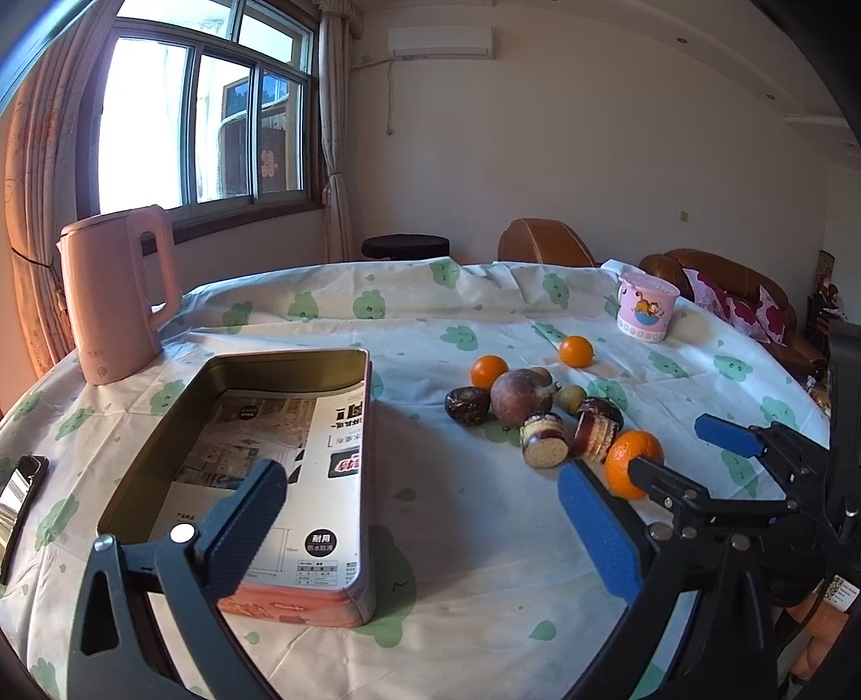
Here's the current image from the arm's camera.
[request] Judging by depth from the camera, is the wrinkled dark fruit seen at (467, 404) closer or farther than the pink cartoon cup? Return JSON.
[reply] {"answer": "closer"}
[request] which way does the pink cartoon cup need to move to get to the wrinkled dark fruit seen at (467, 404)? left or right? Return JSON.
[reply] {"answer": "left"}
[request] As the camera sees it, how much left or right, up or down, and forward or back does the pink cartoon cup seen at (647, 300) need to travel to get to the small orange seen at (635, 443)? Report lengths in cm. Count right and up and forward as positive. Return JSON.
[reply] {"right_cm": -18.4, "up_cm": -14.4, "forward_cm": -20.7}
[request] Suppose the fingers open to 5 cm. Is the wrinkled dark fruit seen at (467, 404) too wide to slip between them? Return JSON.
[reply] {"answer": false}
